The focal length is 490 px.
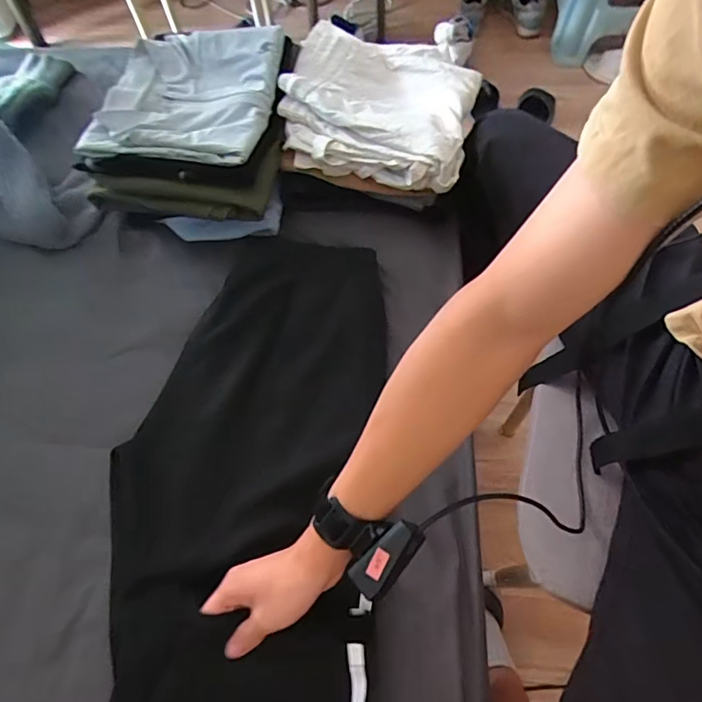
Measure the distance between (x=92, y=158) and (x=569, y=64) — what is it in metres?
1.432

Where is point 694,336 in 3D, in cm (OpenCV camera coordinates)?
(30.4, -1.3, 43.1)

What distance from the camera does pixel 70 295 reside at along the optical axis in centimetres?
70.8

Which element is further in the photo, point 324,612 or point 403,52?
point 403,52

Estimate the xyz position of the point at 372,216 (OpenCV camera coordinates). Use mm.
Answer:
(33, -204, 743)

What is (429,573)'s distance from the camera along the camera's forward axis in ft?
1.678

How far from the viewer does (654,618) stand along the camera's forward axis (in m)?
0.462

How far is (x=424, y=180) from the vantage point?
662 millimetres

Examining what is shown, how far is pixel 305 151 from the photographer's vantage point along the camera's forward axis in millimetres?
695

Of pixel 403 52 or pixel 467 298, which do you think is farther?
pixel 403 52

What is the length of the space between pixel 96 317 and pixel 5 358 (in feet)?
0.450

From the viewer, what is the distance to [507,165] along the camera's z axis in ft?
2.166

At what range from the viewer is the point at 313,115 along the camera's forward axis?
27.33 inches

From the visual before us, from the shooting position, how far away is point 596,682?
0.454 metres

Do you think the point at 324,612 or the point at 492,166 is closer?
the point at 324,612

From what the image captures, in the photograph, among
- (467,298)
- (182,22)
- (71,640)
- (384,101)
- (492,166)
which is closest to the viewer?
(467,298)

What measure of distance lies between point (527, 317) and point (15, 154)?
2.673 ft

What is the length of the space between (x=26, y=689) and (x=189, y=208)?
1.898 ft

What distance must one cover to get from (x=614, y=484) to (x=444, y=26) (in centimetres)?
131.3

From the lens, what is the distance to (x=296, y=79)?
2.254ft

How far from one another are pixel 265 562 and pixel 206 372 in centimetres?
28.1

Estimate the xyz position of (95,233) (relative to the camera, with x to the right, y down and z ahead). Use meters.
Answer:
(-0.401, -0.184, 0.765)

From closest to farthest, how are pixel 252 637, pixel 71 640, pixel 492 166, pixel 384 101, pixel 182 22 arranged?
1. pixel 252 637
2. pixel 71 640
3. pixel 492 166
4. pixel 384 101
5. pixel 182 22
